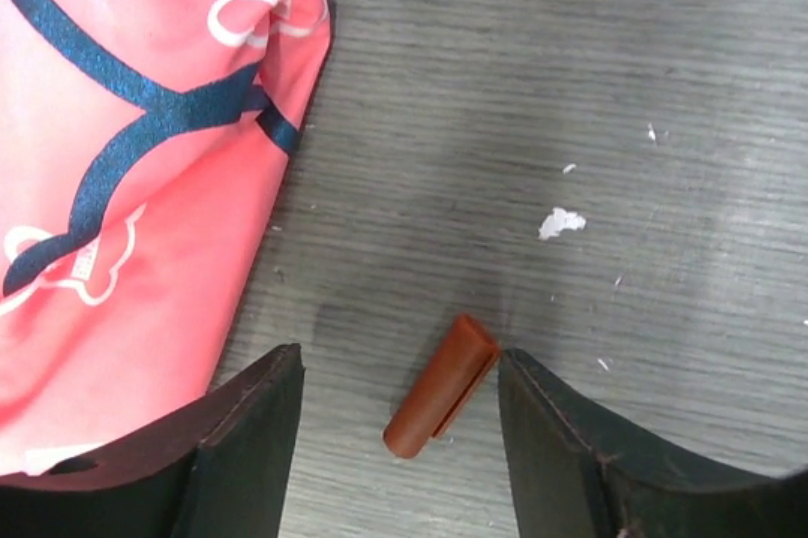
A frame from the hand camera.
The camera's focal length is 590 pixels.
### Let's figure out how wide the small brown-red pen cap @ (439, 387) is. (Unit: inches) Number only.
0.5

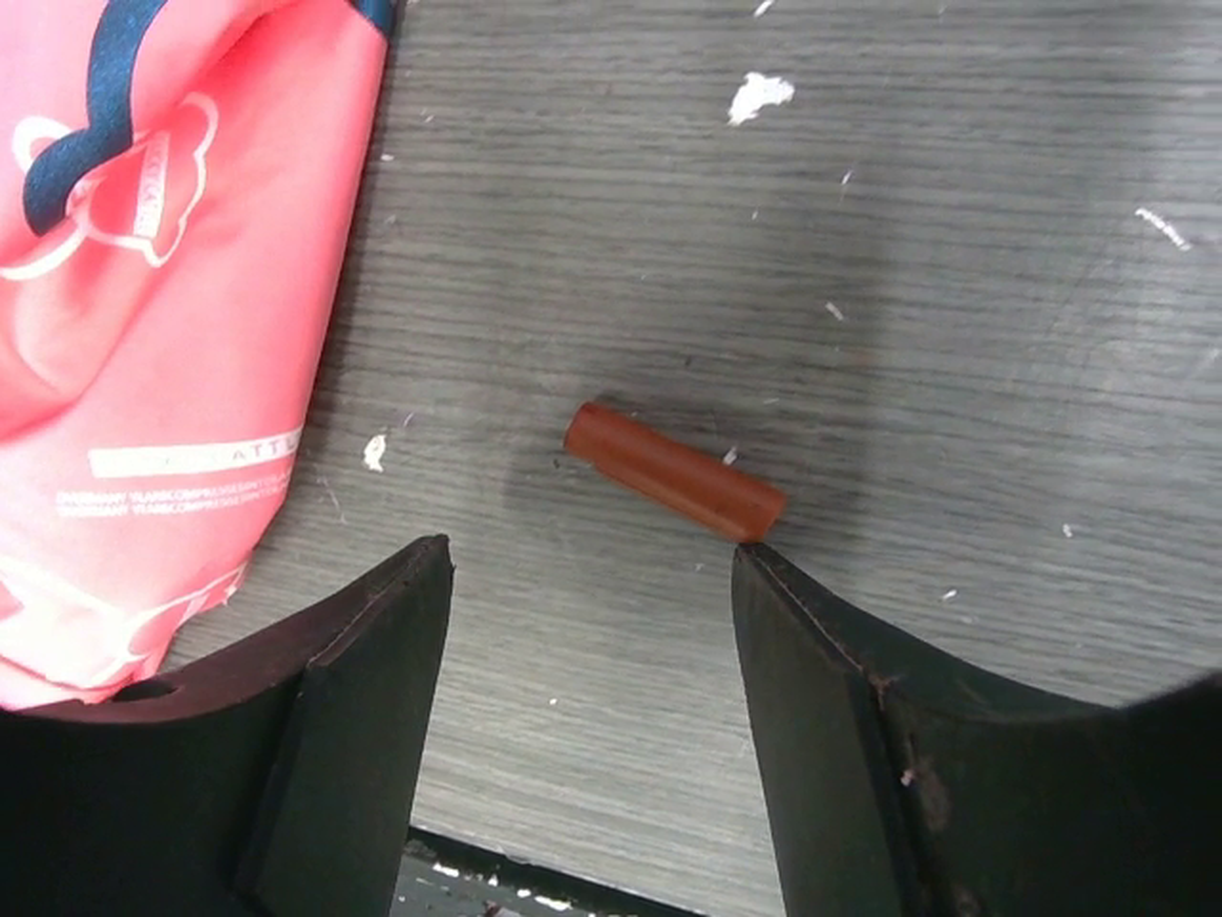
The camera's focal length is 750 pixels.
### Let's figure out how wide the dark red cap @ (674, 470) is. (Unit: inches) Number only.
0.5

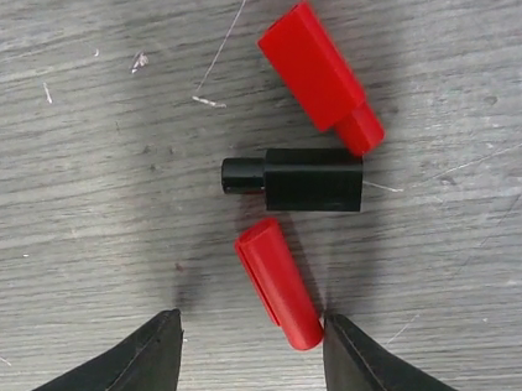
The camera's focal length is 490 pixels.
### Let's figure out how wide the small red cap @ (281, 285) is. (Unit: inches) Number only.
0.5

